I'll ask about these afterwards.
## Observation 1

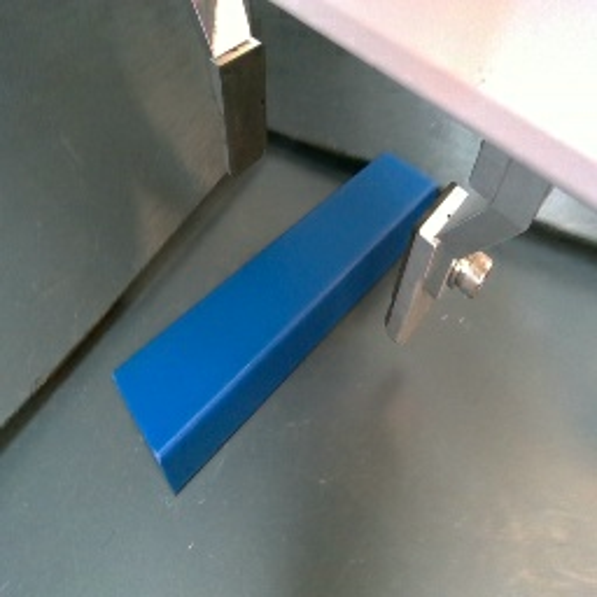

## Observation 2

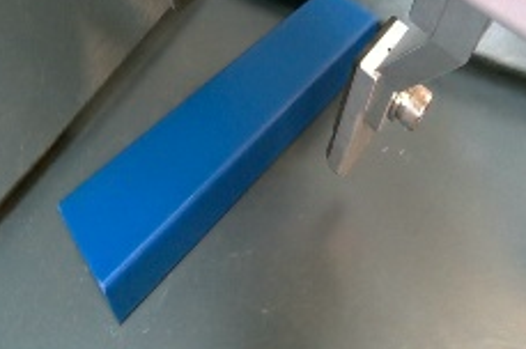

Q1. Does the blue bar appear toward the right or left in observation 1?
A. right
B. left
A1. B.

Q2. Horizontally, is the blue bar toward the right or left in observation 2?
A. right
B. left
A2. B.

